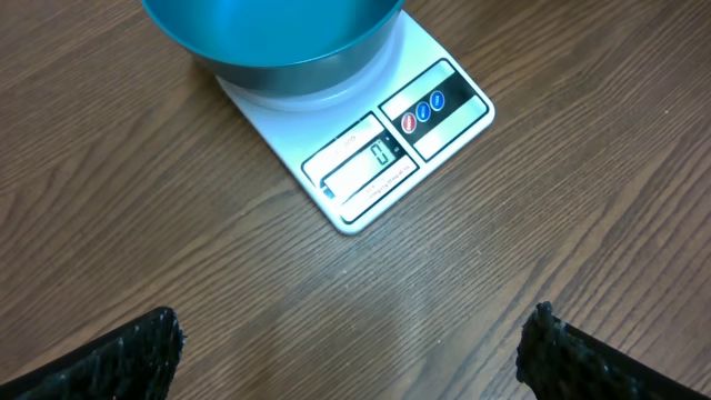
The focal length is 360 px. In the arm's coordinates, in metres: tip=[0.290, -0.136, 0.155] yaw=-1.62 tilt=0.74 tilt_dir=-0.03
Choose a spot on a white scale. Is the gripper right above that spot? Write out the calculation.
White scale: at (361, 137)
Spot straight below the gripper: (359, 314)
Offset right in the picture ≈ 0.001 m
Offset up in the picture ≈ 0.123 m
Picture right, in the arm's axes = (cos(yaw), sin(yaw)) = (cos(-1.62), sin(-1.62)) = (-0.049, -0.999)
Picture up, in the arm's axes = (-sin(yaw), cos(yaw)) = (0.999, -0.049)
Move = offset right × picture right + offset up × picture up = 0.001 × (-0.049, -0.999) + 0.123 × (0.999, -0.049) = (0.123, -0.007) m
Goal = tip + move = (0.290, -0.136) + (0.123, -0.007) = (0.413, -0.143) m
Distance to move = √(0.123² + (-0.007)²) = 0.123 m
Lined up (within 0.02 m)? 0.123 ≥ 0.02, so no
